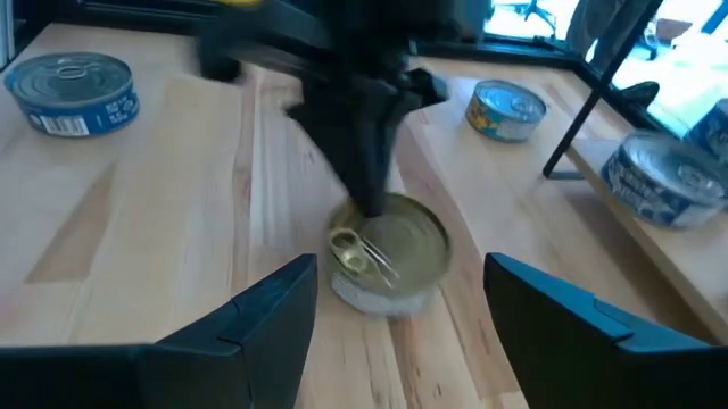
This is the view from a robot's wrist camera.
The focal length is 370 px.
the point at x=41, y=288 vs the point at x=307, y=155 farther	point at x=307, y=155
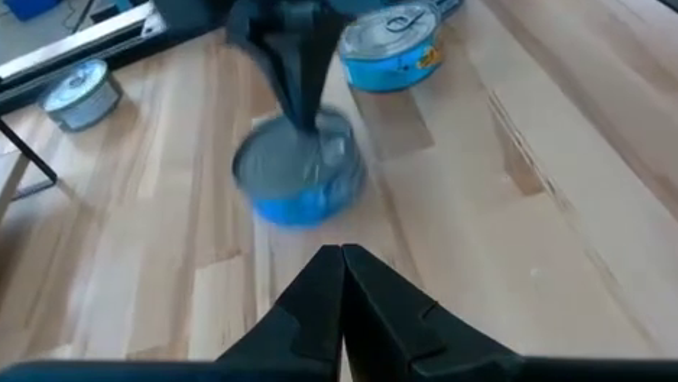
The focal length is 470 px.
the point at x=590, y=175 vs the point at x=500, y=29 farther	point at x=500, y=29
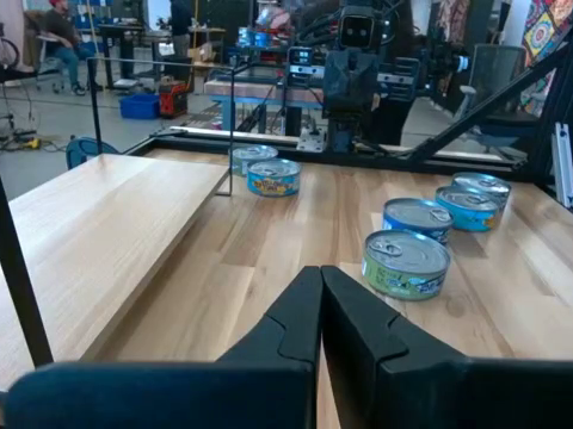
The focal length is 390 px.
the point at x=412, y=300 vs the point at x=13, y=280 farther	point at x=412, y=300
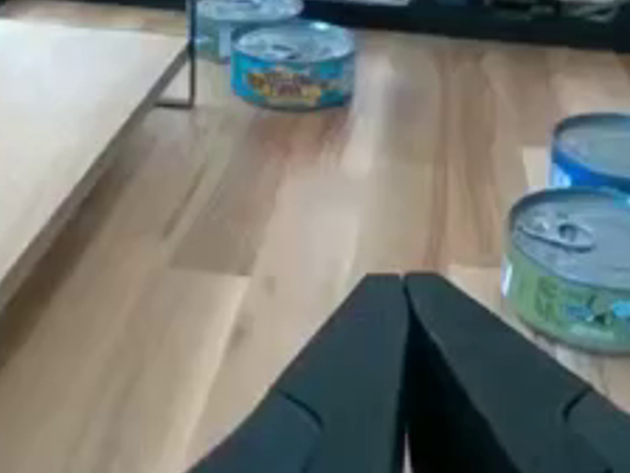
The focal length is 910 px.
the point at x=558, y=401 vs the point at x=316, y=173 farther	point at x=316, y=173
